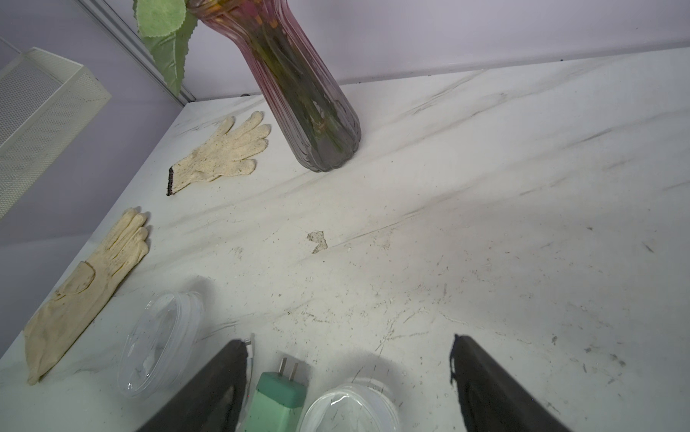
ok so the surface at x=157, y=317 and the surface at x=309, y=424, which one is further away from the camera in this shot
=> The surface at x=157, y=317.
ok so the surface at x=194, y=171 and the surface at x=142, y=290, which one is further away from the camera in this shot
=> The surface at x=194, y=171.
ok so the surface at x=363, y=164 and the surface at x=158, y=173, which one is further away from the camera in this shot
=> The surface at x=158, y=173.
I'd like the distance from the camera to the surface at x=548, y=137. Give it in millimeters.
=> 275 millimetres.
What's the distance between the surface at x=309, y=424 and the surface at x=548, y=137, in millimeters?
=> 351 millimetres.
